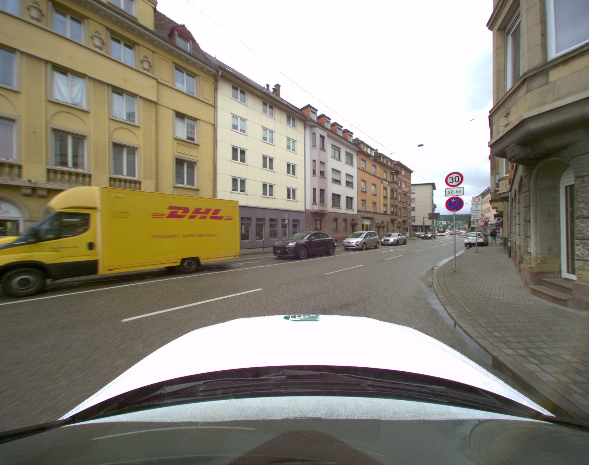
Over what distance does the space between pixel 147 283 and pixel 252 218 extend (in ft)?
44.1

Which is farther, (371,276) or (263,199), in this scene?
(263,199)

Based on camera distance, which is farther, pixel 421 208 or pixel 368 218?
pixel 421 208

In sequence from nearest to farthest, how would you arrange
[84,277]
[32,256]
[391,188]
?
[32,256], [84,277], [391,188]

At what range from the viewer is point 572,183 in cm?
418

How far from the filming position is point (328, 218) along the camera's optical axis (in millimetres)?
28556

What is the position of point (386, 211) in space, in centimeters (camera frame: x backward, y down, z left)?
(-4357, -381, -1732)

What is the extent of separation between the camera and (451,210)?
8538mm

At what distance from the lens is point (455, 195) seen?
8.47m

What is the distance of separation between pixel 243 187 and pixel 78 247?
1436cm

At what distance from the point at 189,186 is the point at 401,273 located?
1499 cm

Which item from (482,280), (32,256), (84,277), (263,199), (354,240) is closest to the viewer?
(32,256)

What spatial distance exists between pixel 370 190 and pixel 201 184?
29.3 metres

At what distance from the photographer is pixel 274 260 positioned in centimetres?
1195

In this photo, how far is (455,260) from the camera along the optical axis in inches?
453

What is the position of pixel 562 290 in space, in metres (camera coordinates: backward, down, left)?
(-4.65, 1.23, -5.56)

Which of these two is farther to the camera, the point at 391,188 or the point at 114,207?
the point at 391,188

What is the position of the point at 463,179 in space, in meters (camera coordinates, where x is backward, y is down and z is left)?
(-8.35, -1.95, -6.25)

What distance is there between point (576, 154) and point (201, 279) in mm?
9890

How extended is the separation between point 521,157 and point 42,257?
11.5m

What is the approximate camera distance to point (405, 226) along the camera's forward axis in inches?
2030

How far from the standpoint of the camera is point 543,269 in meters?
5.39

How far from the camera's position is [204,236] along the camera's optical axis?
332 inches
